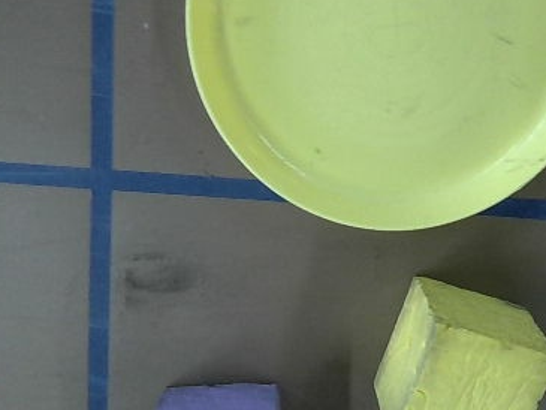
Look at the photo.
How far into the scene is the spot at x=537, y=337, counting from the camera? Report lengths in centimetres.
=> Approx. 29.8 centimetres
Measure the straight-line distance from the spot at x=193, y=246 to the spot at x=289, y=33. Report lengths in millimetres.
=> Approx. 111 millimetres
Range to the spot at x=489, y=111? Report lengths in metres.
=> Approx. 0.315 metres
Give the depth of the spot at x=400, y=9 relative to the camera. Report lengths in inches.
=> Approx. 12.2 inches
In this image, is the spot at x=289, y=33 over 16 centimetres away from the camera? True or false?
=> True
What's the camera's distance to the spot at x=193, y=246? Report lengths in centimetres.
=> Approx. 34.1 centimetres
